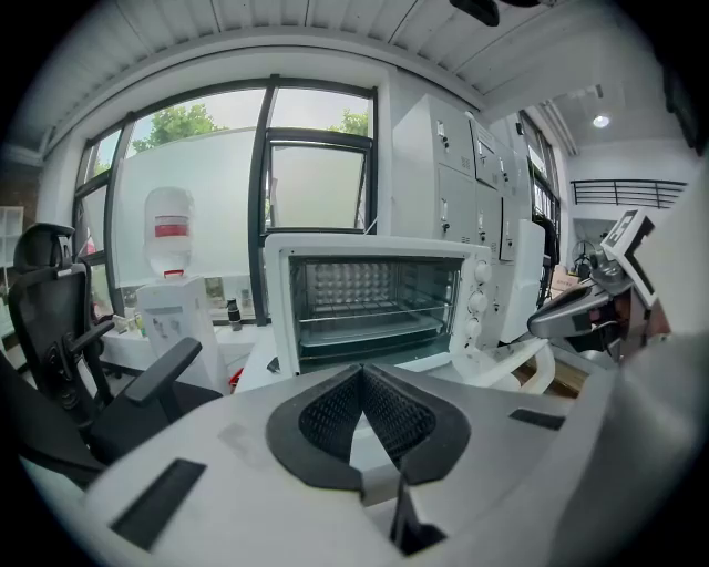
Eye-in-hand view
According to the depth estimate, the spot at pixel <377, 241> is 23 centimeters from the camera.
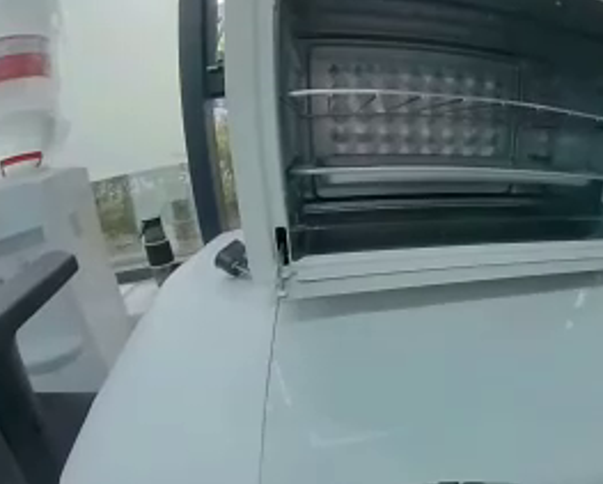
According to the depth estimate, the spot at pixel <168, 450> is 16 centimeters from the camera.
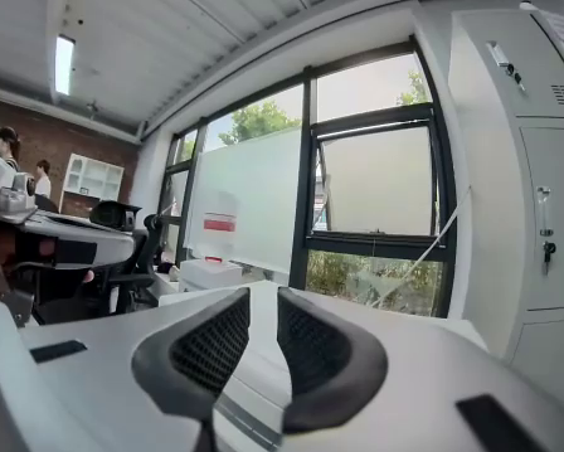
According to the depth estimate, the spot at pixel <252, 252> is 167 centimeters from the camera.
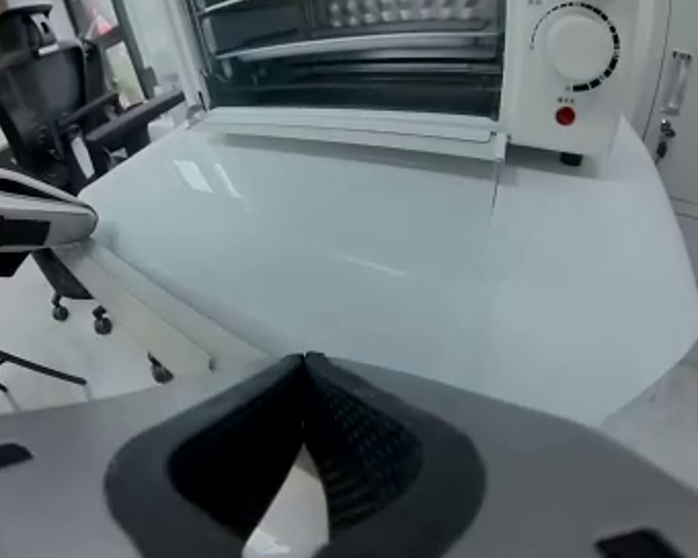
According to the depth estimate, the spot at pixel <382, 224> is 20 centimeters from the camera.
